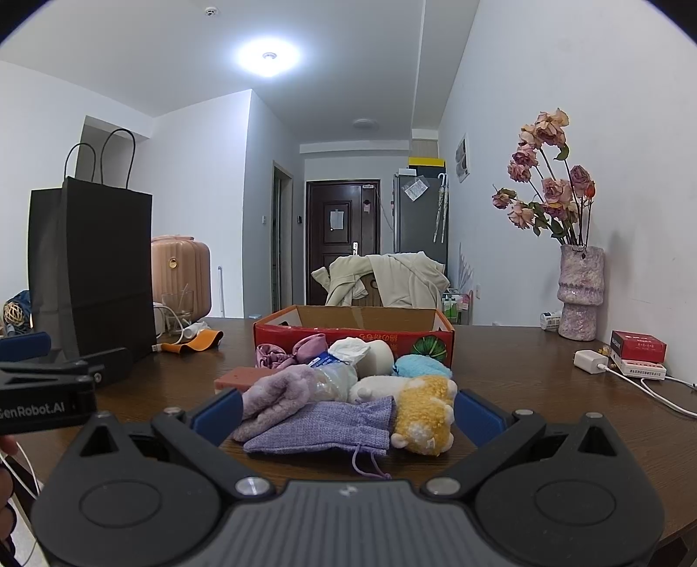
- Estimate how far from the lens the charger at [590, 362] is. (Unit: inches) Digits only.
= 17.7
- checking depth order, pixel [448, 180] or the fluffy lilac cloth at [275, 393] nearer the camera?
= fluffy lilac cloth at [275, 393]
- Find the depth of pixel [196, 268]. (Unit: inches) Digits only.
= 31.7
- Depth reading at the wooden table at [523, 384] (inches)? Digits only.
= 17.4
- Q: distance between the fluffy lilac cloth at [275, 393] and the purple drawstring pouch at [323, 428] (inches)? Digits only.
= 2.2
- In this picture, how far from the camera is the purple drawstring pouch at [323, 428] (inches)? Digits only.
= 10.8
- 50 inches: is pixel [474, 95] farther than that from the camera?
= Yes.
